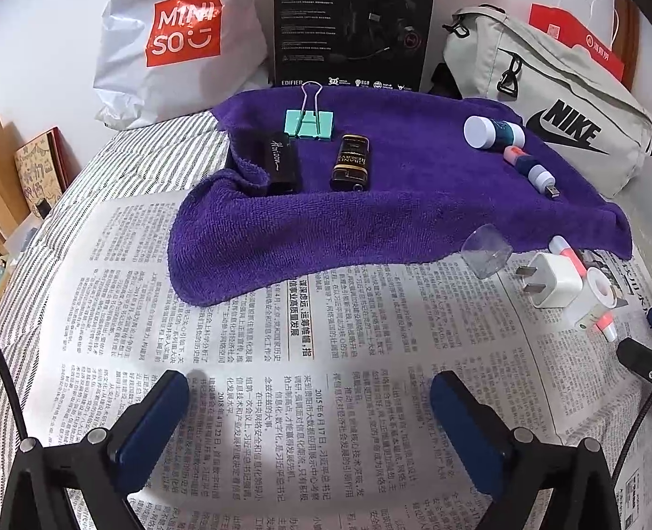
the point at (414, 246) depth estimate (cm) = 14.4
shallower of the point at (329, 453) and the point at (521, 273) = point at (329, 453)
excess range of the point at (207, 137) relative to the point at (199, 416) (cm) = 16.2
farther of the point at (79, 293) and the point at (185, 168) = point at (185, 168)
